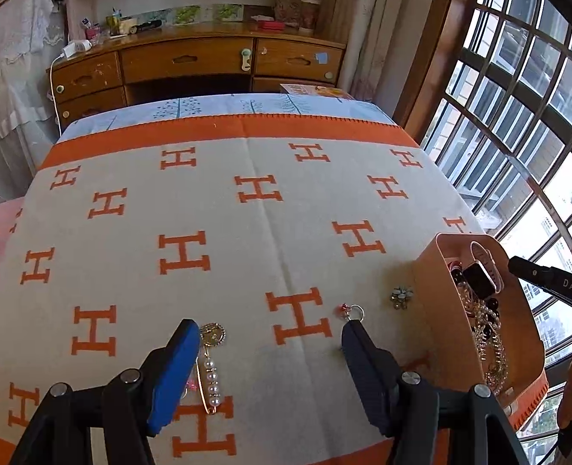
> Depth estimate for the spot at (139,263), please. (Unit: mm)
I'd estimate 209 millimeters.
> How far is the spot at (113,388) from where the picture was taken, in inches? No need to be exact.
Close to 2 inches.
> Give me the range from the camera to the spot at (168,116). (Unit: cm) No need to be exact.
Maybe 38 centimeters.
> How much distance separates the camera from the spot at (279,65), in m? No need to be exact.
I'd say 0.85 meters.
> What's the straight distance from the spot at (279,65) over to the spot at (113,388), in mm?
Roughly 1045 millimeters.
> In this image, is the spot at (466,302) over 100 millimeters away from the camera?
Yes.
